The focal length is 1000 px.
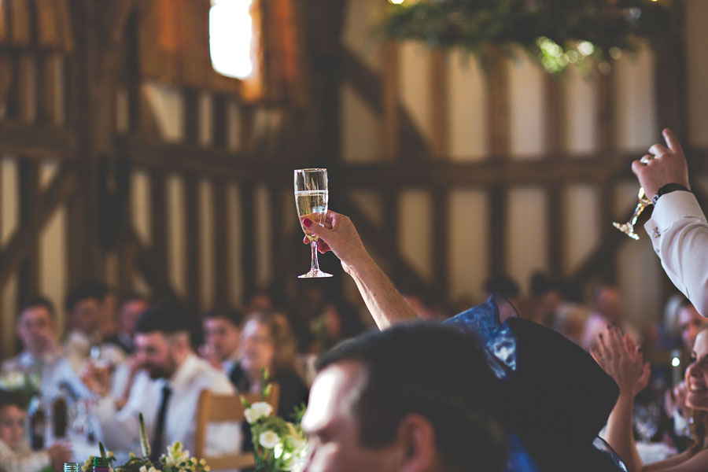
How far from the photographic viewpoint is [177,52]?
29.6 feet

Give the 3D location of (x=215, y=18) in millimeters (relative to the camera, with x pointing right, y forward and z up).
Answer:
(-1350, 9719, 2114)

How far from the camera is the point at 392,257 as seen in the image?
11555mm

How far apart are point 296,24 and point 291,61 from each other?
46 cm

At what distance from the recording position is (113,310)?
26.2 ft

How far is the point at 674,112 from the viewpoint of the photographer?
10633 mm

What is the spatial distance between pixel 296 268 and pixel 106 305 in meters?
4.22

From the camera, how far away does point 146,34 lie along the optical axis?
8695 millimetres

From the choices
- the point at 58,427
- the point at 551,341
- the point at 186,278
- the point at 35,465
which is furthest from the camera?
the point at 186,278

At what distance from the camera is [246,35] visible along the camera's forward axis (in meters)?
10.1

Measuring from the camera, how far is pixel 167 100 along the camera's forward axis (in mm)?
9414

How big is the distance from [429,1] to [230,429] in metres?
2.94

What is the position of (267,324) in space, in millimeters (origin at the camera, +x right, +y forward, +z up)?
(-481, 5531, -490)

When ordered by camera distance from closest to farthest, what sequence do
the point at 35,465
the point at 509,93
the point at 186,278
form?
the point at 35,465 < the point at 186,278 < the point at 509,93

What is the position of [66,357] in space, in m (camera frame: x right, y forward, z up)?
(-1.94, 6.75, -0.82)

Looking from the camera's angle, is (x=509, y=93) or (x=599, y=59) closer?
(x=599, y=59)

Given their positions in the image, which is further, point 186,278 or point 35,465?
point 186,278

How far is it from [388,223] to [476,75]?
201 centimetres

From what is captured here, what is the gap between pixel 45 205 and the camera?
7887 millimetres

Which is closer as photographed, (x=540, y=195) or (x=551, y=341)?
(x=551, y=341)

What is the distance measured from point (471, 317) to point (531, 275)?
9624 millimetres

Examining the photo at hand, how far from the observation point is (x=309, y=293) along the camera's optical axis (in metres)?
10.4

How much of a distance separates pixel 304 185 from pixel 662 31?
4433mm
